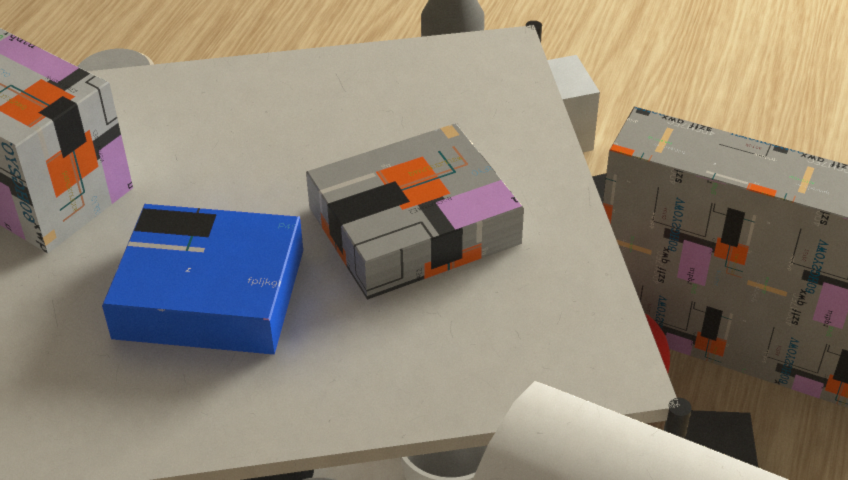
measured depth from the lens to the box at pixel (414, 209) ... 25.9 inches.
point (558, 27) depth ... 53.7 inches.
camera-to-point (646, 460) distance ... 14.9 inches.
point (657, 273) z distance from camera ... 39.1 inches.
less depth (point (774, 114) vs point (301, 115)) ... Point (301, 115).
